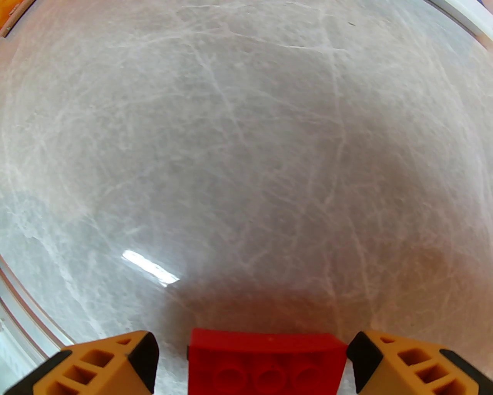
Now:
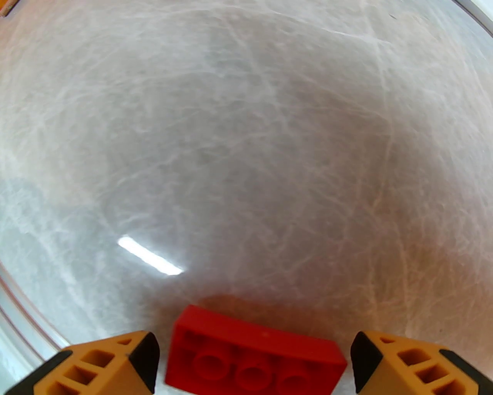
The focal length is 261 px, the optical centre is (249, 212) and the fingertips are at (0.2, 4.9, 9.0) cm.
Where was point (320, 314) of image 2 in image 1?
[279, 304]
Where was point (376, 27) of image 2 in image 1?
[332, 36]
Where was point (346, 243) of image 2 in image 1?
[300, 238]
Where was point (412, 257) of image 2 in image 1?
[370, 250]
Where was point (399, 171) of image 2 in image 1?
[352, 170]
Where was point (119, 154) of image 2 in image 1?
[107, 167]
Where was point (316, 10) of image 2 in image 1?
[275, 28]
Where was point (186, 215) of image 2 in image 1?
[160, 217]
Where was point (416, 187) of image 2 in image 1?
[371, 184]
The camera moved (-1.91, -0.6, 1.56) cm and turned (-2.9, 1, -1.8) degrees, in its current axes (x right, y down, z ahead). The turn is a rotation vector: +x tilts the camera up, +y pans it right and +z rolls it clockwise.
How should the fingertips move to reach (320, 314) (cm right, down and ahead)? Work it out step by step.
Match in image 1: (279, 304)
Lens distortion: too large to triangulate
Depth by eye ≈ 10.0 cm
Right of the camera ≈ 3.0 cm
Down from the camera ≈ 4.3 cm
From the fingertips = (right, down, depth) - fingertips = (3.0, 4.3, 10.0) - (0.2, 4.9, 9.0) = (2.8, -0.6, 1.0) cm
Would the fingertips close on that exact spot? maybe
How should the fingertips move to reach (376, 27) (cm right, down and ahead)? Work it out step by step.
Match in image 1: (332, 36)
Lens distortion: too large to triangulate
Depth by eye ≈ 9.9 cm
Right of the camera ≈ 6.9 cm
Down from the camera ≈ -10.1 cm
From the fingertips = (right, down, depth) - fingertips = (6.9, -10.1, 9.9) - (0.2, 4.9, 9.0) = (6.7, -15.0, 0.9) cm
Would the fingertips close on that exact spot? no
